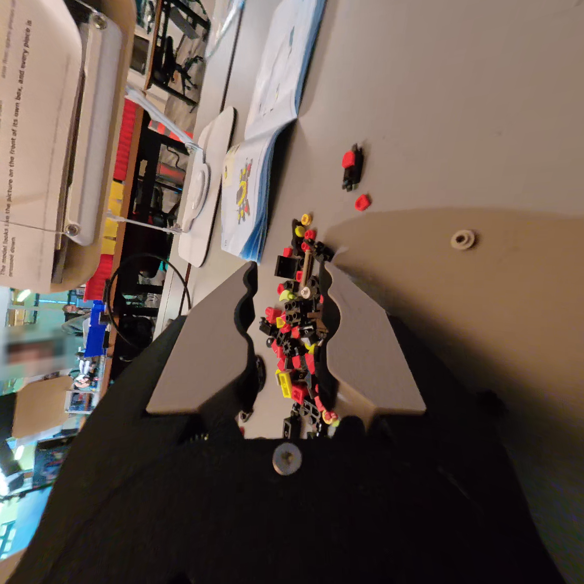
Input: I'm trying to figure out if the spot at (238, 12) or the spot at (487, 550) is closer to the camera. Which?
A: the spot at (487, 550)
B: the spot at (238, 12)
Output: A
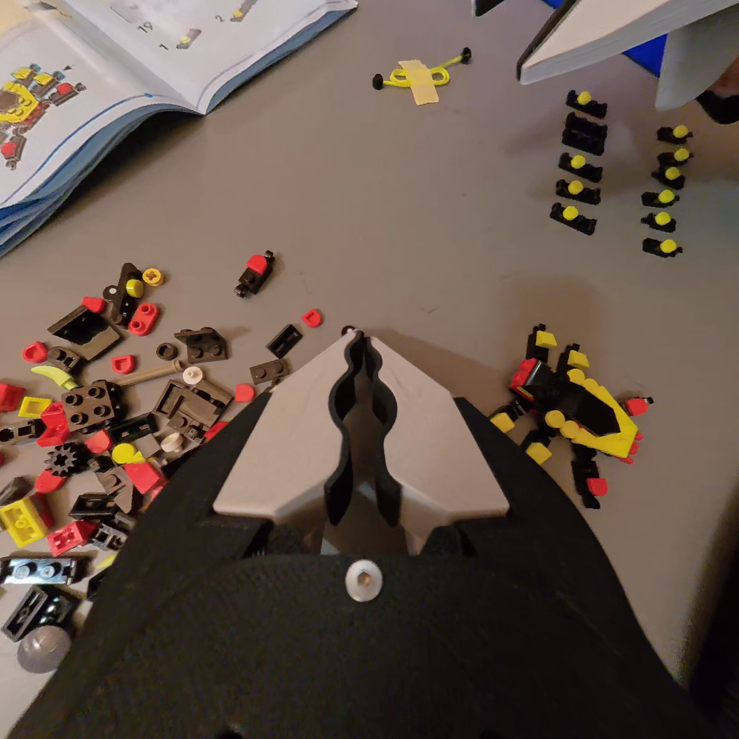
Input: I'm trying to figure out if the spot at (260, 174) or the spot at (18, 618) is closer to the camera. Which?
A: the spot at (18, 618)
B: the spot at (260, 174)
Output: A
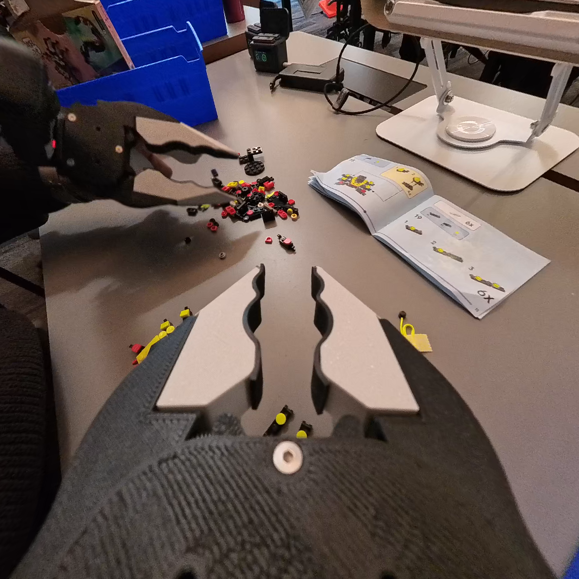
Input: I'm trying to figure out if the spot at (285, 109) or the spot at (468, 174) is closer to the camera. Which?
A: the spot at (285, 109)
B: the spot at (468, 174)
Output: B
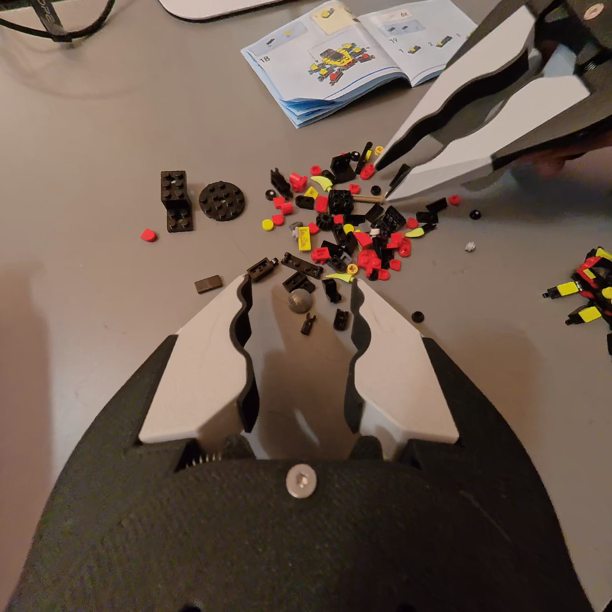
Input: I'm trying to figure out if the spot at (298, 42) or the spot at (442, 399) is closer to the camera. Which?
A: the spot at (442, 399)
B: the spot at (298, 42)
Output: A
